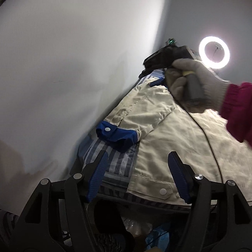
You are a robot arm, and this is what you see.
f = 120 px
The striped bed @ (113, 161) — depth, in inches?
10.2 in.

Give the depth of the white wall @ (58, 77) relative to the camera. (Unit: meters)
0.155 m.

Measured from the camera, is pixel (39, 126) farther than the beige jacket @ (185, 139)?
No.

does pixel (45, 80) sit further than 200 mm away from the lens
No.

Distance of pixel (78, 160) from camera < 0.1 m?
No.

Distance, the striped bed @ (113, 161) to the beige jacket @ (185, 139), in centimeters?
22.8 cm.

